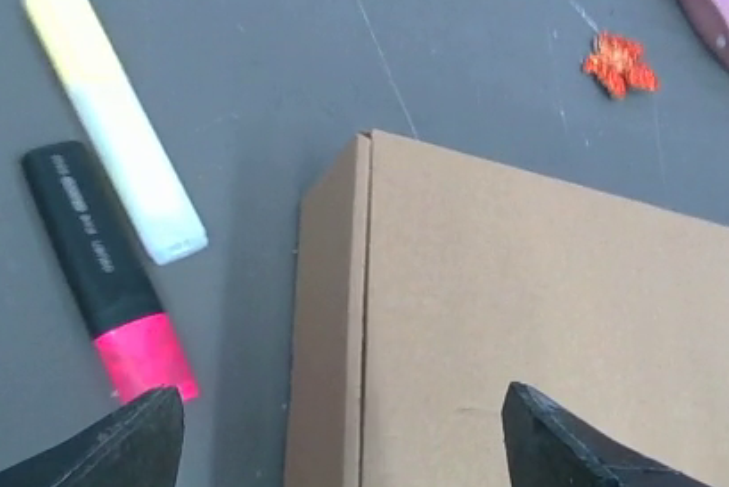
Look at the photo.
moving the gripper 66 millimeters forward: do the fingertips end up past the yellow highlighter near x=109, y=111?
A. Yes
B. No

B

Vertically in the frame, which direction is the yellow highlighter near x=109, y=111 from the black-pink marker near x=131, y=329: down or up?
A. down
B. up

B

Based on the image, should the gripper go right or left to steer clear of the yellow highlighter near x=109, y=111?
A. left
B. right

B

